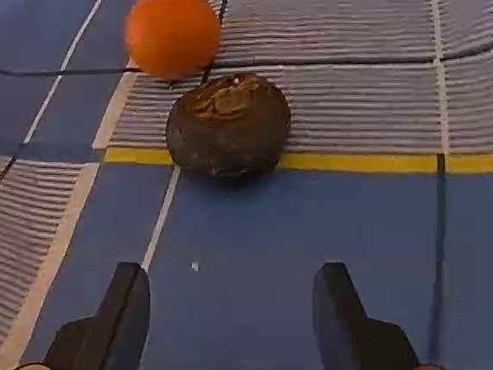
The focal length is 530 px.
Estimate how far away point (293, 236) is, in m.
0.165
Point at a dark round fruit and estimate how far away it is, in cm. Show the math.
Pixel: (229, 129)
Edges: (171, 110), (287, 139)
Size in pixels = sqrt((287 - 171)^2 + (139 - 110)^2) = 120 px
Physical size ≈ 4.3 cm
Depth = focal length * physical size / size in pixels = 530 * 4.3 / 120 = 19.0 cm
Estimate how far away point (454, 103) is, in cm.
17.7
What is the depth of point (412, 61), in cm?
19.4
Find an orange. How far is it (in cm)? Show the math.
Pixel: (171, 28)
Edges: (126, 47), (218, 21)
Size in pixels = sqrt((218 - 126)^2 + (47 - 21)^2) = 96 px
Physical size ≈ 3.9 cm
Depth = focal length * physical size / size in pixels = 530 * 3.9 / 96 = 21.5 cm
